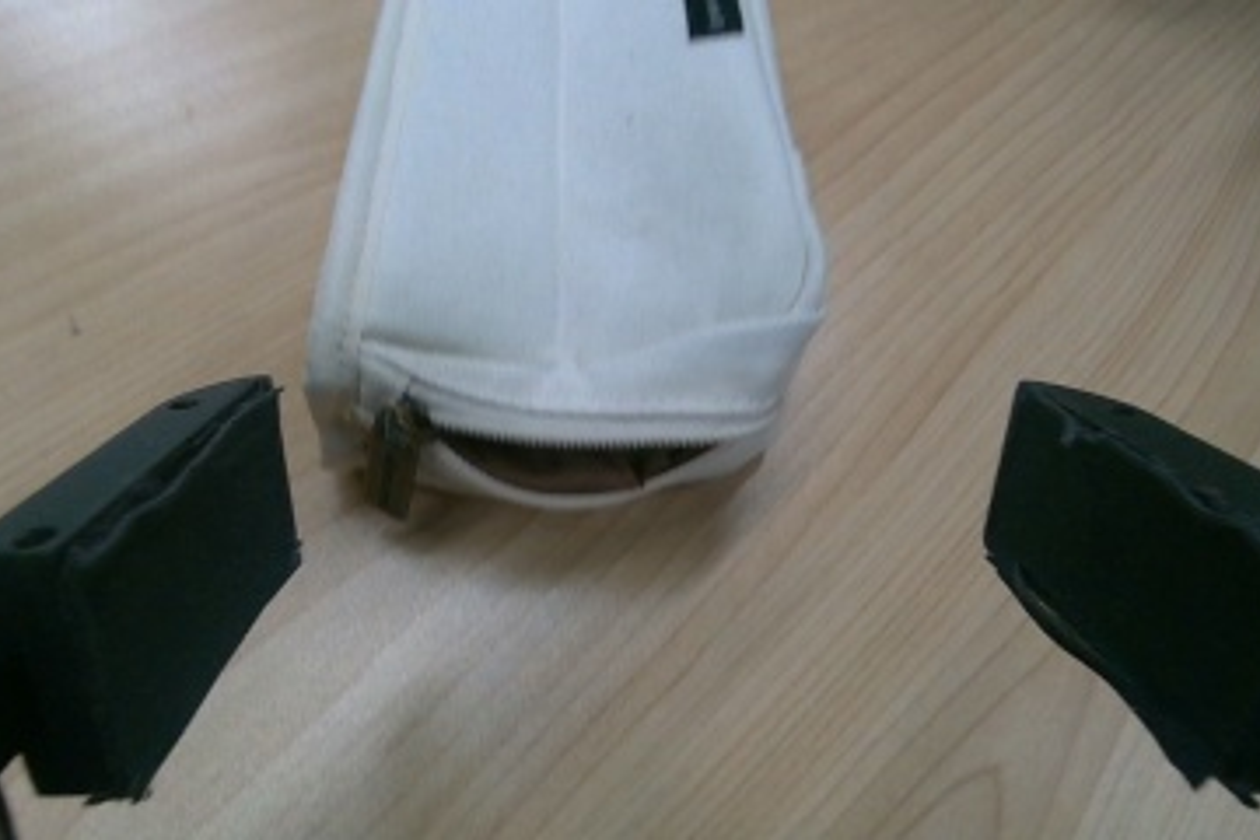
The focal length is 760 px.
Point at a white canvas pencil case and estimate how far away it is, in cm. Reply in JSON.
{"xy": [568, 306], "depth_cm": 14.1}
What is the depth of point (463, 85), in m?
0.17
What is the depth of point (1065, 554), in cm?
8.2
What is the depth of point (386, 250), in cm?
14.0
